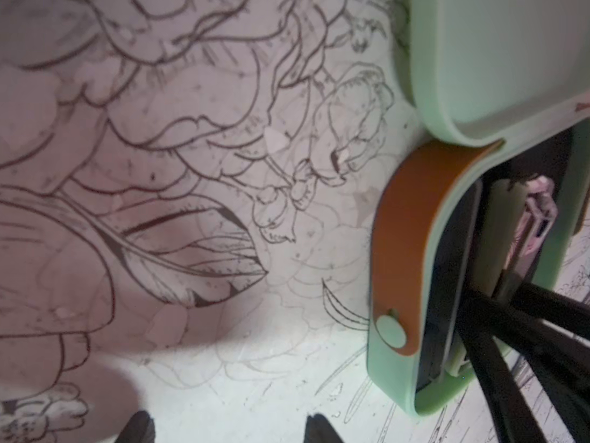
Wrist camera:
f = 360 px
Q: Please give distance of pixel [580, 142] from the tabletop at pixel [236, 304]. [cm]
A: 14.4
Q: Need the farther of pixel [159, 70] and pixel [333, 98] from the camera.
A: pixel [333, 98]
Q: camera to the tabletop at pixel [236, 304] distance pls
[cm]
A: 10.2
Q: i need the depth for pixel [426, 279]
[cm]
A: 12.3
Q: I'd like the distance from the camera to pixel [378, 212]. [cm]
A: 12.7
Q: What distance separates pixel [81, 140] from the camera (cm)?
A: 6.4
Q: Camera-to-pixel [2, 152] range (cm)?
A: 5.6
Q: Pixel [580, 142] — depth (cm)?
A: 15.9
